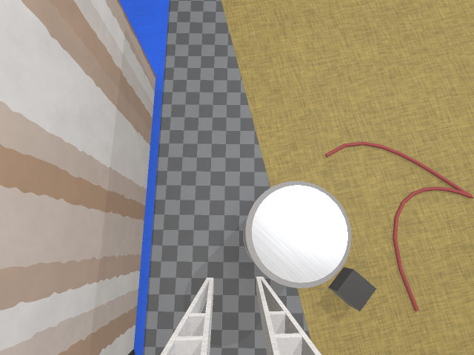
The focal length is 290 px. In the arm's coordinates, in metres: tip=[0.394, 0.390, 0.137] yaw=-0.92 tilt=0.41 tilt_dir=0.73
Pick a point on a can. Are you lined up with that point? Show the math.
Can: at (298, 234)
Spot straight below the gripper: (236, 261)
Offset right in the picture ~ 0.043 m
Offset up in the picture ~ 0.024 m
Picture right, in the arm's axes = (cos(yaw), sin(yaw)) = (cos(-0.92), sin(-0.92)) = (0.606, -0.796)
Picture up, in the arm's axes = (-sin(yaw), cos(yaw)) = (0.796, 0.606)
Move = offset right * picture right + offset up * picture up = 0.043 * (0.606, -0.796) + 0.024 * (0.796, 0.606) = (0.045, -0.020) m
New position = tip + move = (0.394, 0.390) + (0.045, -0.020) = (0.439, 0.370) m
Distance to move = sqrt(0.045**2 + (-0.020)**2) = 0.049 m
Lined up (within 0.02 m)? 0.049 >= 0.02, so no
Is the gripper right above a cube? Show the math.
Cube: at (352, 288)
Spot straight below the gripper: (236, 261)
Offset right in the picture ~ 0.108 m
Offset up in the picture ~ -0.025 m
Picture right, in the arm's axes = (cos(yaw), sin(yaw)) = (cos(-0.92), sin(-0.92)) = (0.606, -0.796)
Picture up, in the arm's axes = (-sin(yaw), cos(yaw)) = (0.796, 0.606)
Move = offset right * picture right + offset up * picture up = 0.108 * (0.606, -0.796) + (-0.025) * (0.796, 0.606) = (0.046, -0.101) m
New position = tip + move = (0.394, 0.390) + (0.046, -0.101) = (0.440, 0.289) m
Distance to move = sqrt(0.046**2 + (-0.101)**2) = 0.111 m
Lined up (within 0.02 m)? 0.111 >= 0.02, so no
